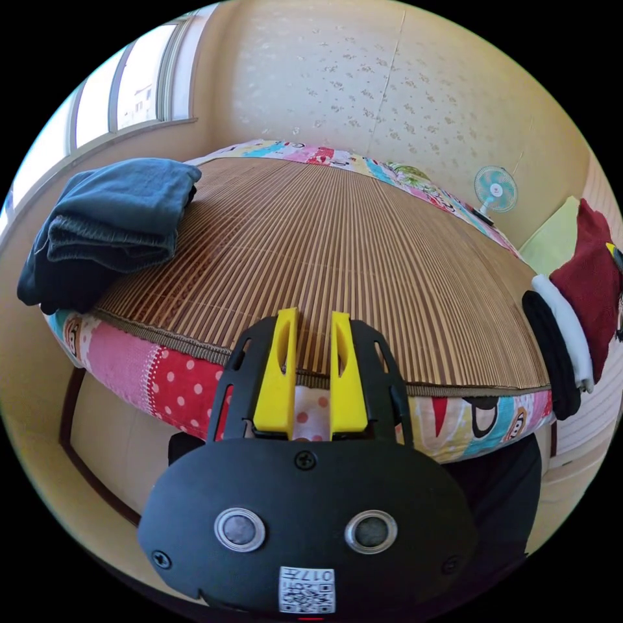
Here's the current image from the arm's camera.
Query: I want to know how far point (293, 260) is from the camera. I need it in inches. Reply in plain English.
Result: Around 9.7 inches.
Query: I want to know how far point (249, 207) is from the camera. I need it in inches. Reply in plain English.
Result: Around 13.1 inches.
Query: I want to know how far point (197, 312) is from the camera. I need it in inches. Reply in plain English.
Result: Around 7.0 inches.
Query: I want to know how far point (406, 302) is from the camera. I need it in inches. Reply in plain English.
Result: Around 9.2 inches.
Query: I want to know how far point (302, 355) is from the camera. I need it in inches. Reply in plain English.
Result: Around 6.5 inches.
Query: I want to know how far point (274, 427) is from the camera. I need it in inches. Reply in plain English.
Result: Around 2.4 inches.
